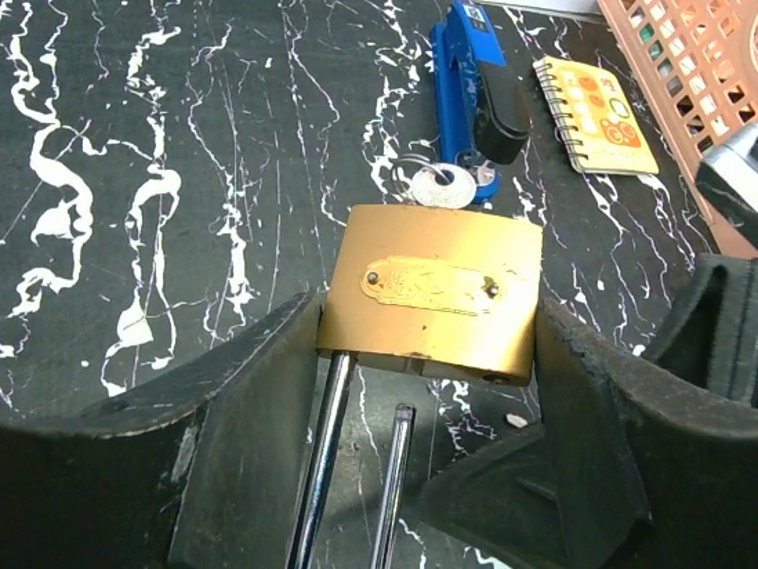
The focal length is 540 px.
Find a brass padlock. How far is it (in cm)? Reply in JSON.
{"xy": [434, 292], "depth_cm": 14.1}
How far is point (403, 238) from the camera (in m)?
0.149
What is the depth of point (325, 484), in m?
0.133
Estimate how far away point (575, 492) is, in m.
0.106
